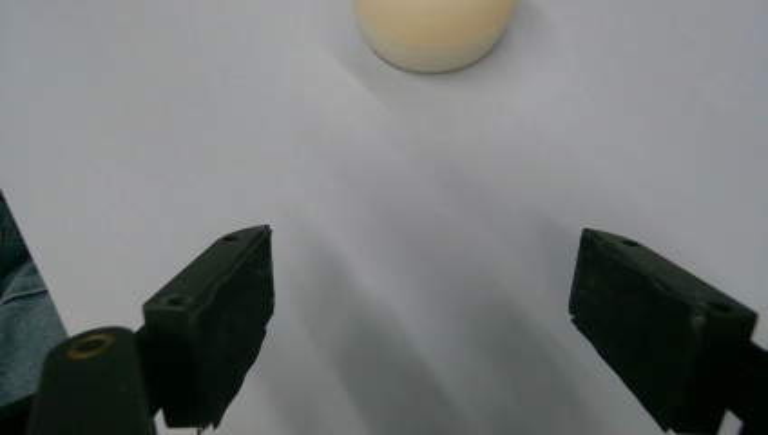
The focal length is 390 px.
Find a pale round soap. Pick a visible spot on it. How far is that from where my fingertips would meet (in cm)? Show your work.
Where the fingertips would meet: at (414, 247), depth ≈ 11.2 cm
Pale round soap: at (430, 35), depth ≈ 14.1 cm
Ahead = object depth - fingertip depth = 14.1 - 11.2 = 2.9 cm
Right of the fingertips ≈ 0.8 cm
Down from the fingertips ≈ -7.4 cm
Total distance = √(ahead² + right² + down²) = √(2.9² + 0.8² + (-7.4)²) = 8.0 cm
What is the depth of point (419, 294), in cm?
12.4
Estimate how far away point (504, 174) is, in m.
0.137
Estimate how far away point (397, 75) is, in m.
0.158
